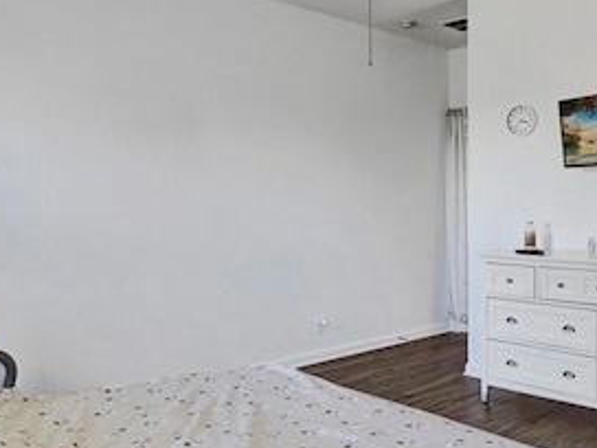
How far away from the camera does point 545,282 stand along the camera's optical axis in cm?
374

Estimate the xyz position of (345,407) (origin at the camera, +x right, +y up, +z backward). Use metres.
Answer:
(0.17, -0.62, -2.20)

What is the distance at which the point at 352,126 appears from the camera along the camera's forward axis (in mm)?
5454

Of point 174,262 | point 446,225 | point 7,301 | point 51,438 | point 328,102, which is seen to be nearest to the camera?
point 51,438

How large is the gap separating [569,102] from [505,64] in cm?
62

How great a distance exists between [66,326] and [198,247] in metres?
1.00

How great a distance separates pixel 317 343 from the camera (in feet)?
17.2

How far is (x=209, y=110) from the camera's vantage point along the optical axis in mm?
4595

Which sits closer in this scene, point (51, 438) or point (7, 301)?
point (51, 438)

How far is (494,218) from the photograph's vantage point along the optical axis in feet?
15.0

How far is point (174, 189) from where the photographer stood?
4450 millimetres

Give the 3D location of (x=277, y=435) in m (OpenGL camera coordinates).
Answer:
(-0.05, -0.64, -1.96)

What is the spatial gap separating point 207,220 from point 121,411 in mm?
2439

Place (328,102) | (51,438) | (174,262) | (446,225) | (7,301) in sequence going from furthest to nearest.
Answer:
(446,225), (328,102), (174,262), (7,301), (51,438)

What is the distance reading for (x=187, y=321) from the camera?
14.8 feet

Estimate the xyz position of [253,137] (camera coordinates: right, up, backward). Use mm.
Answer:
(-322, 661, -4824)

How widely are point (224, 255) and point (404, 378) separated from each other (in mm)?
1598

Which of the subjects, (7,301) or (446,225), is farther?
(446,225)

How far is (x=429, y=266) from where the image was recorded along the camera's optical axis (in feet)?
20.1

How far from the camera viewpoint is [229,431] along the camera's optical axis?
2.01 metres

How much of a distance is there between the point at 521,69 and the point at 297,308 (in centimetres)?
249

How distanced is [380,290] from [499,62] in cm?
227

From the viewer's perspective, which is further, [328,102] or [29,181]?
[328,102]
